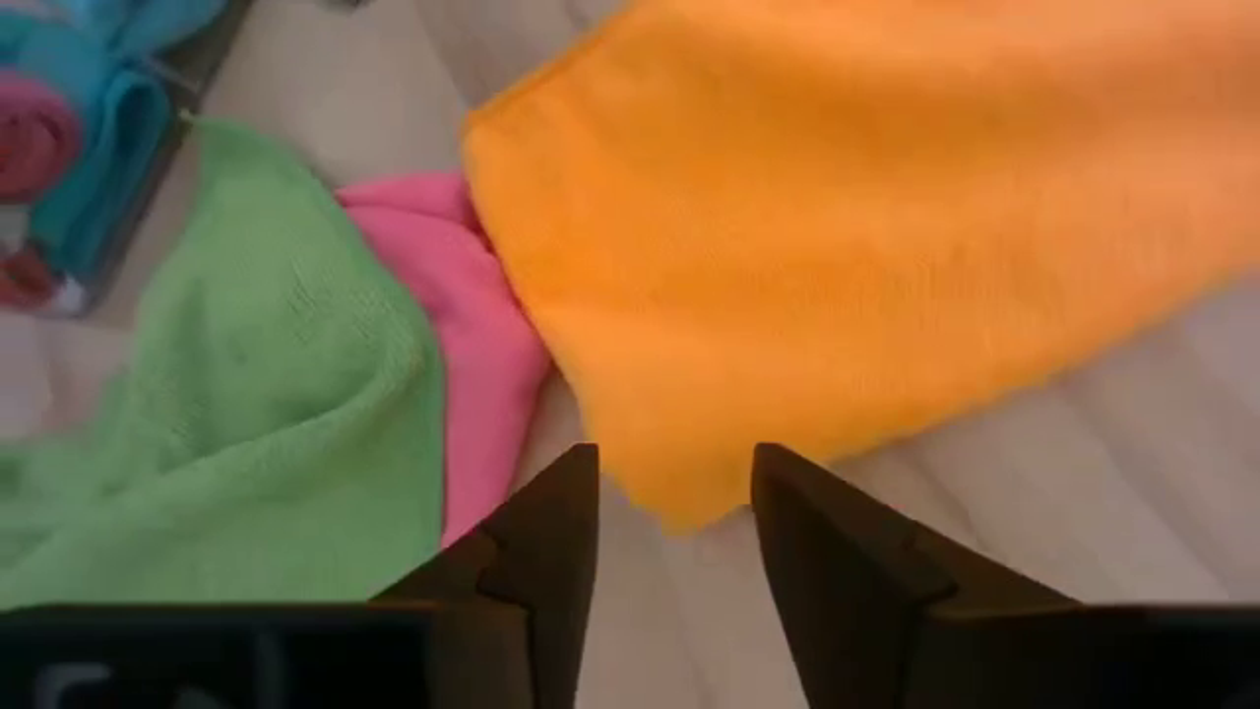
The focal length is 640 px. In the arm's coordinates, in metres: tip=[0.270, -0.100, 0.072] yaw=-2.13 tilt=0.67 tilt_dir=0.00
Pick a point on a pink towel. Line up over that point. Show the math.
Pink towel: pixel (42, 127)
Where the gripper would land: (748, 473)
Error right in the image ≈ -0.268 m
Error up in the image ≈ 0.134 m
Image right, in the arm's axes = (cos(yaw), sin(yaw)) = (cos(-2.13), sin(-2.13)) = (-0.531, -0.848)
Image up, in the arm's axes = (-sin(yaw), cos(yaw)) = (0.848, -0.531)
Move = error right * image right + error up * image up = -0.268 * (-0.531, -0.848) + 0.134 * (0.848, -0.531) = (0.256, 0.156) m
Target = tip + move = (0.270, -0.100) + (0.256, 0.156) = (0.526, 0.056) m
Distance to move = sqrt(0.256^2 + 0.156^2) = 0.300 m
Lined up before the move (within 0.02 m)? 0.300 >= 0.02, so no
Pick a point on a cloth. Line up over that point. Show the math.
Cloth: pixel (841, 207)
Where the gripper would land: (748, 473)
Error right in the image ≈ 0.026 m
Error up in the image ≈ 0.067 m
Image right, in the arm's axes = (cos(yaw), sin(yaw)) = (cos(-2.13), sin(-2.13)) = (-0.531, -0.848)
Image up, in the arm's axes = (-sin(yaw), cos(yaw)) = (0.848, -0.531)
Move = error right * image right + error up * image up = 0.026 * (-0.531, -0.848) + 0.067 * (0.848, -0.531) = (0.043, -0.058) m
Target = tip + move = (0.270, -0.100) + (0.043, -0.058) = (0.313, -0.158) m
Distance to move = sqrt(0.043^2 + (-0.058)^2) = 0.072 m
Lined up before the move (within 0.02 m)? 0.072 >= 0.02, so no
